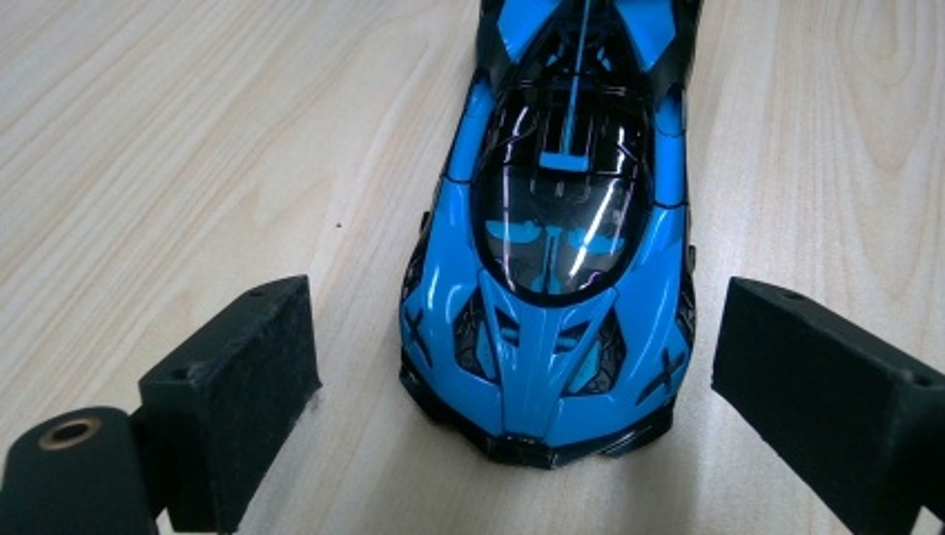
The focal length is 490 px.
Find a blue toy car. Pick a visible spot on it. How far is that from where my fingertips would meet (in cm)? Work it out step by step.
Where the fingertips would meet: pixel (513, 299), depth ≈ 11.4 cm
Blue toy car: pixel (549, 295), depth ≈ 11.2 cm
Ahead = object depth − fingertip depth = 11.2 − 11.4 = -0.2 cm
Right of the fingertips ≈ 0.8 cm
Down from the fingertips ≈ -0.1 cm
Distance = √(ahead² + right² + down²) = √((-0.2)² + 0.8² + (-0.1)²) = 0.8 cm
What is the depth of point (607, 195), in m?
0.120
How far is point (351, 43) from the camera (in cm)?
19.2
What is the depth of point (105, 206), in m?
0.163
